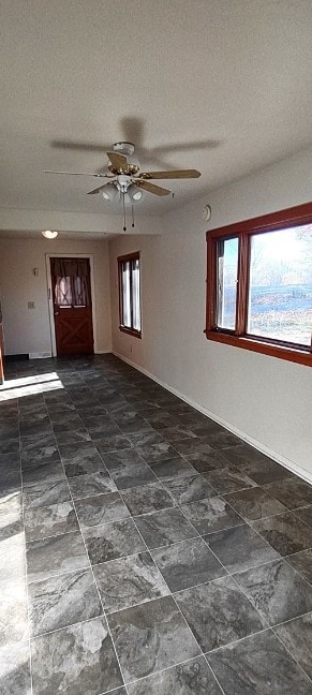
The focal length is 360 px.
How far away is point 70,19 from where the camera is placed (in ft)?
4.32

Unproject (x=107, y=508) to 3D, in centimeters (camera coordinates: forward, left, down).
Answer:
(238, 32, 108)

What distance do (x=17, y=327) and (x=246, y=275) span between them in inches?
201

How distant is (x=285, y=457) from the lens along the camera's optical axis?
9.62 ft

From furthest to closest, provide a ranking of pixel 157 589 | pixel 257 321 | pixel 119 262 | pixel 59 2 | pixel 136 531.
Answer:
1. pixel 119 262
2. pixel 257 321
3. pixel 136 531
4. pixel 157 589
5. pixel 59 2

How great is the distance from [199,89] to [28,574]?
2.56 m

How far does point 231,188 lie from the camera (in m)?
3.42

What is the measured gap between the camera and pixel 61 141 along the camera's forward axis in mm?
2355

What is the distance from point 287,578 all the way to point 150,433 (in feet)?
6.43

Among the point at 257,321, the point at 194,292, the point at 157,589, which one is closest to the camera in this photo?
the point at 157,589

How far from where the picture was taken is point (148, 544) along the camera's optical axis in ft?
6.70

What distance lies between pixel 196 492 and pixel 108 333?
18.3 feet

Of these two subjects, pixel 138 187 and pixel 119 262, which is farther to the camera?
pixel 119 262

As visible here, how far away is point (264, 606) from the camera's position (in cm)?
164

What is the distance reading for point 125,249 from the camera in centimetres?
642

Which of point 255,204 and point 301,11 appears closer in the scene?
point 301,11

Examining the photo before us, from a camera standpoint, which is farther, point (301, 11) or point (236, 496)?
point (236, 496)

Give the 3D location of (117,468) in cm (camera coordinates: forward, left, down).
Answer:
(292, 32, 99)

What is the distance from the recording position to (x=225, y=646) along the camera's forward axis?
4.74 feet

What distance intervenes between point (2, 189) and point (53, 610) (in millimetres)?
3396

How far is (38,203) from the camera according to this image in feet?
13.2

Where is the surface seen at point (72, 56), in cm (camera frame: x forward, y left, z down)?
(152, 34, -117)

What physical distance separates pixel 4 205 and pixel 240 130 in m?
2.83
